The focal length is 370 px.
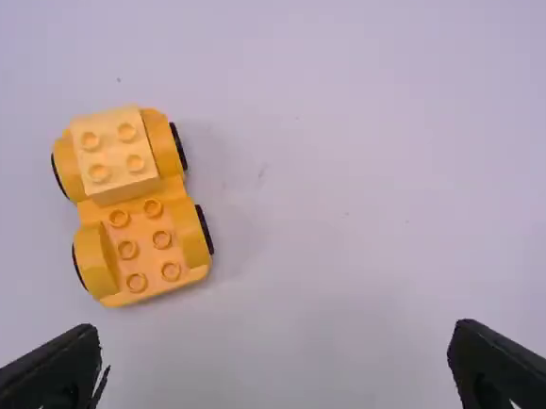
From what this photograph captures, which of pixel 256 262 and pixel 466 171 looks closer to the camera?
pixel 256 262

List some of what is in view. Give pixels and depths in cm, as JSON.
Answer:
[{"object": "little yellow car", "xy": [146, 238], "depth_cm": 17.4}, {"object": "light yellow block", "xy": [117, 157], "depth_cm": 16.7}]

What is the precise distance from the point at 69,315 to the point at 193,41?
0.174 meters

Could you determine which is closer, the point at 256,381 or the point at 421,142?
the point at 256,381

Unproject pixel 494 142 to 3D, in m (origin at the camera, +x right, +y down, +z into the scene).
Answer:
(0.146, -0.041, 0.242)

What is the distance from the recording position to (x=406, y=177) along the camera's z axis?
0.225 m

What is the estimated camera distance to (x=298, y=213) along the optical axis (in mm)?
210

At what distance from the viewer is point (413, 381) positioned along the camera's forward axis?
190mm

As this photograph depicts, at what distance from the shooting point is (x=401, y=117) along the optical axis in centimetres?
23.8

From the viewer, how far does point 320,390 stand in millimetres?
183

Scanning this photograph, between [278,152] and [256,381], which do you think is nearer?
[256,381]

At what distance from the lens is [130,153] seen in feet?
0.552

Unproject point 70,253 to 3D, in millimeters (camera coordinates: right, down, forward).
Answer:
(-104, 25, 188)

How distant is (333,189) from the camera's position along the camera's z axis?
0.711ft

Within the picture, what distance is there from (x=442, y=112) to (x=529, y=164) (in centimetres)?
6.6

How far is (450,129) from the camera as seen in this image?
0.240m

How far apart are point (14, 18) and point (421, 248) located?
0.279m

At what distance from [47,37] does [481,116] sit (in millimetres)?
280
